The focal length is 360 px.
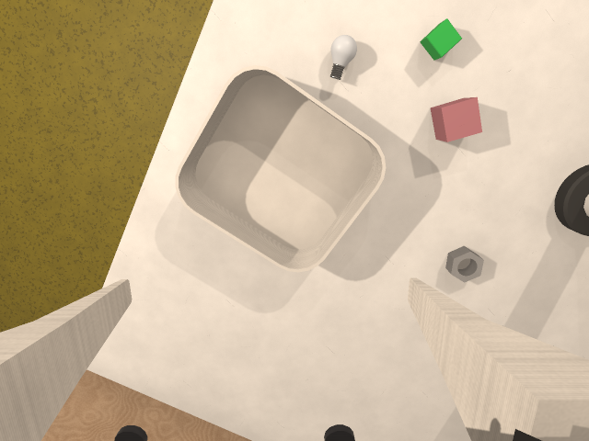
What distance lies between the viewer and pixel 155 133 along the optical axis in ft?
4.295

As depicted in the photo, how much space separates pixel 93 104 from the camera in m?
1.288

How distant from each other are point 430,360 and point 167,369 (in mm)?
403

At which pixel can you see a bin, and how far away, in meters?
(278, 170), 0.456 meters

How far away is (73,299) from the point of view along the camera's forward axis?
1.535m

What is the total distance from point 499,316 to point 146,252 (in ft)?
1.660

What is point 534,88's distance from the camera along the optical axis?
417 millimetres

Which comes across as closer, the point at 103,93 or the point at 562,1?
the point at 562,1

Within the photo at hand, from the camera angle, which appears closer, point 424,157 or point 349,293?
point 424,157

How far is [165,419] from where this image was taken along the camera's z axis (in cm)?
55.7

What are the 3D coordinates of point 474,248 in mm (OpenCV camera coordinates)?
(241, 38, 478)

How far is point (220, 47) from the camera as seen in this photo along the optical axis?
0.418 metres

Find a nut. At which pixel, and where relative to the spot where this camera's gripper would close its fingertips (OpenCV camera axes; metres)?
(469, 269), offset (0.244, 0.040, 0.343)

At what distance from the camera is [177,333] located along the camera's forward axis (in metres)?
0.540

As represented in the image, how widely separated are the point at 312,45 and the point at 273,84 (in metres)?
0.062

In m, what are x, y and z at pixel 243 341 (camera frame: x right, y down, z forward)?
(-0.077, 0.182, 0.538)

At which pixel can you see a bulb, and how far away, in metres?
[342, 54], 0.390 metres

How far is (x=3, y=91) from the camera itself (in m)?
1.288

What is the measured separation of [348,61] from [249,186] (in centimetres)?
19.0

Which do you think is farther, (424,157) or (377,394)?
(377,394)

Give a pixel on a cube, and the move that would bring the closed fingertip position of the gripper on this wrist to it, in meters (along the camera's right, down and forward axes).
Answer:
[456,119], offset (0.189, -0.137, 0.259)
